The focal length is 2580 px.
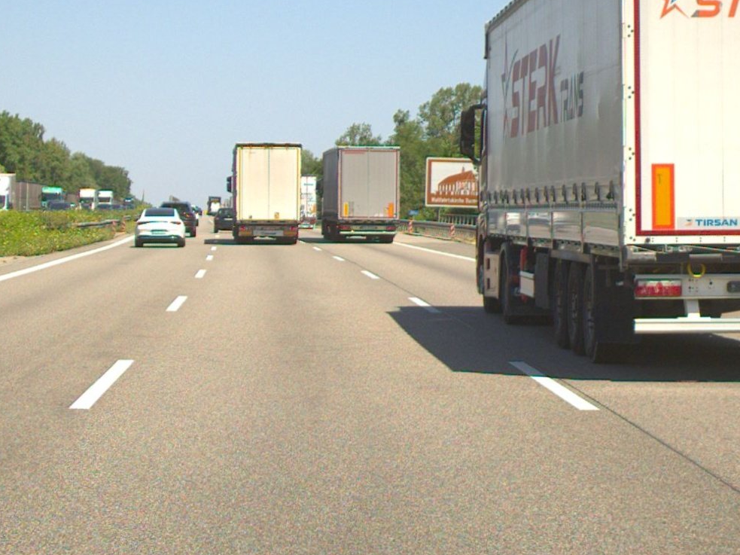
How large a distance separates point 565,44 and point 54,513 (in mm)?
16854

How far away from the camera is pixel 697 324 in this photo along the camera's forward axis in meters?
23.5

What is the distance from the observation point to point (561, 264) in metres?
30.5

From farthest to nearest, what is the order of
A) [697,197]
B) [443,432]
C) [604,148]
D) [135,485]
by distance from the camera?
[604,148] → [697,197] → [443,432] → [135,485]

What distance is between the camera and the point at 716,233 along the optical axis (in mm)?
21096

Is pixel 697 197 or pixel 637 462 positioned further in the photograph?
pixel 697 197

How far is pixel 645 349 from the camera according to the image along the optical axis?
23325 mm

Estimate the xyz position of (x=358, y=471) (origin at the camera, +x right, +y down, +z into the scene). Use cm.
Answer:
(-7, 110, 1470)

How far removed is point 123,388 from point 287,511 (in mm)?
8397

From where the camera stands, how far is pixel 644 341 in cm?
2326

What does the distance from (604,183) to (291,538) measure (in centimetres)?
1357

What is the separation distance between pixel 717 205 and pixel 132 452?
6.87 m

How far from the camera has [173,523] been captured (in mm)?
12221

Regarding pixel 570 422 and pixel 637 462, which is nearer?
pixel 637 462

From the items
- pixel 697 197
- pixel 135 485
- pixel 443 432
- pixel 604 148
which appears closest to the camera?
pixel 135 485

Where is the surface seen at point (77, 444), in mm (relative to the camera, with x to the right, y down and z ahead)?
(-1833, 1044, 16182)

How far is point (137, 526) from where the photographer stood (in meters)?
12.1

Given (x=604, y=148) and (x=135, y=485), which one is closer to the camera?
(x=135, y=485)

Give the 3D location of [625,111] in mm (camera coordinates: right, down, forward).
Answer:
(2321, -1498, 23406)

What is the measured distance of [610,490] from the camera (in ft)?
46.1

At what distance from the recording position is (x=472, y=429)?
17435 mm

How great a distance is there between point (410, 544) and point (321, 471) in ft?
10.2

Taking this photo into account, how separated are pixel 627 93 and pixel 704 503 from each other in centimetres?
1031
